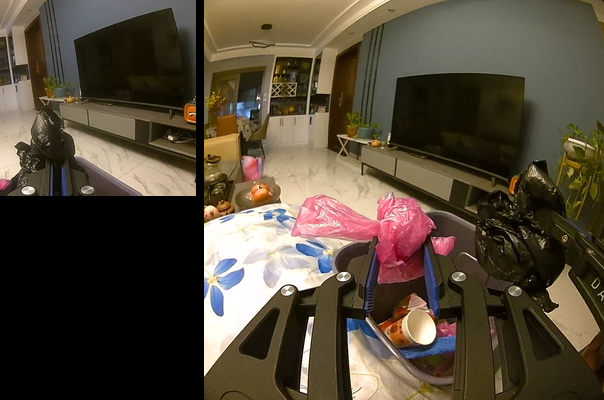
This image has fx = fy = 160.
Please give distance of point x=14, y=138 from the black plastic bag at x=49, y=136. (Unit: feet) Tell me briefly. A straight line from point x=14, y=138 to the black plastic bag at x=49, y=136 would be 7.8ft long.
Give me the range from the camera to the black plastic bag at x=49, y=136. (Unit: feet) Tell me briefly. The range from the camera to the black plastic bag at x=49, y=136 is 0.3ft.
Find the depth of point x=177, y=59. (Unit: feet) Tell me briefly. The distance between the lens and point x=177, y=59 is 4.0ft.
Point x=156, y=119 vs point x=25, y=57: is the first one nearer the camera? yes
Between point x=145, y=177 and point x=14, y=138, what's closest to the camera? Tell me briefly. Measured from the camera, the closer of point x=145, y=177 and point x=14, y=138 is point x=145, y=177.
So how much further back is point x=16, y=110 than point x=143, y=39, then (feet)? Tell me briefly. The front-to-back separation from point x=143, y=39 back to point x=16, y=110 is 9.1ft.
How far apart are point x=145, y=177 and point x=177, y=59 in real space, point to point (feet)? Tell me briefly. The real-world distance between point x=145, y=177 and point x=177, y=59 is approximately 3.1ft.
